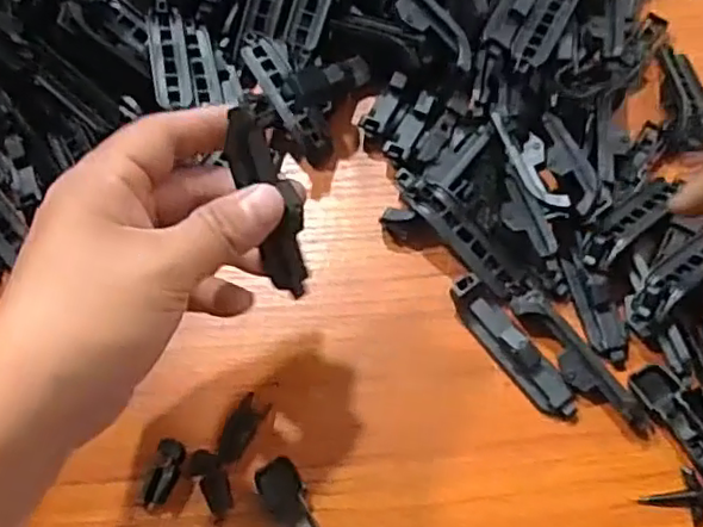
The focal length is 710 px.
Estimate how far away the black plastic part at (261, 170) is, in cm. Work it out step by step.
Edges: (238, 105), (303, 295)
Real span ~ 7.2 cm
Apparent span = sqrt((303 - 238)**2 + (295 - 105)**2) = 201 px
Distance from the camera = focal length * real span / apparent span = 710 * 7.2 / 201 = 25.4 cm
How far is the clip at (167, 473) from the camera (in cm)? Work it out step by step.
Edges: (175, 439), (151, 510)
Real span ~ 3.2 cm
Apparent span = sqrt((175 - 151)**2 + (510 - 439)**2) = 75 px
Distance from the camera = focal length * real span / apparent span = 710 * 3.2 / 75 = 30.3 cm
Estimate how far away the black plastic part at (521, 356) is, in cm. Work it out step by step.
Edges: (455, 282), (571, 419)
Real span ~ 8.1 cm
Apparent span = sqrt((571 - 455)**2 + (419 - 282)**2) = 180 px
Distance from the camera = focal length * real span / apparent span = 710 * 8.1 / 180 = 31.9 cm
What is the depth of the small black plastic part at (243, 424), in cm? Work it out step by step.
Edges: (255, 402), (219, 462)
Real span ~ 3.1 cm
Apparent span = sqrt((255 - 219)**2 + (462 - 402)**2) = 70 px
Distance from the camera = focal length * real span / apparent span = 710 * 3.1 / 70 = 31.4 cm
